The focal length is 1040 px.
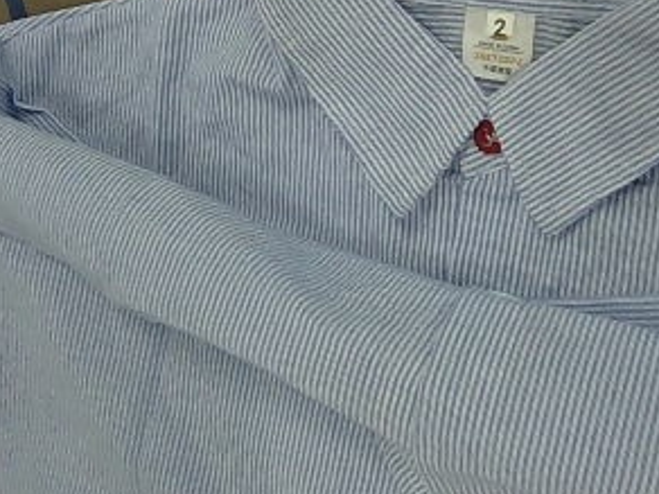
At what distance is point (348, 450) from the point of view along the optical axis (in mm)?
405

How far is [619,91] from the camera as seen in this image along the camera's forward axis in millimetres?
332

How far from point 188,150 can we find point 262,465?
0.13 m

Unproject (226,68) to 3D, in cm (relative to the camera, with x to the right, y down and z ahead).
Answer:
(-4.0, -6.9, 40.1)

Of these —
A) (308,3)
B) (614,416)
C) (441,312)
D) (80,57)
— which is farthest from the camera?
(80,57)

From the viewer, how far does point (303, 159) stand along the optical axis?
39.5cm

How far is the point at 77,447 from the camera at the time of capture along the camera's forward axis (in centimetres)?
46.3

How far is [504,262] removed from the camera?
0.37m

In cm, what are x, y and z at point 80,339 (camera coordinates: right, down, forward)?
(-10.7, 3.9, 45.4)

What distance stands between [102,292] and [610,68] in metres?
0.21

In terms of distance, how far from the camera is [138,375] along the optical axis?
443 mm

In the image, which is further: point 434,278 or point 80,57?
point 80,57

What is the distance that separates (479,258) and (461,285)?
0.040 feet

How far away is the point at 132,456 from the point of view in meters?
0.45

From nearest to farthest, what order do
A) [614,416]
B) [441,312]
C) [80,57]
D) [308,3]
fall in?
[614,416] → [441,312] → [308,3] → [80,57]

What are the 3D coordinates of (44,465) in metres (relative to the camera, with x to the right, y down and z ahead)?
(-0.126, 0.096, 0.474)

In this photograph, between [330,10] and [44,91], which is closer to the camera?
[330,10]

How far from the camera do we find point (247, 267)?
0.37 m

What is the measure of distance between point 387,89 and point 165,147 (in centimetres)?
10.4

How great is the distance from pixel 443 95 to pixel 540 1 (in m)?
0.05

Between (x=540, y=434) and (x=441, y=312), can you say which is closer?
(x=540, y=434)

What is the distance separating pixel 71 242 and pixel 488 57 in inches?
6.81

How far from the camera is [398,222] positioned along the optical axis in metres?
0.38
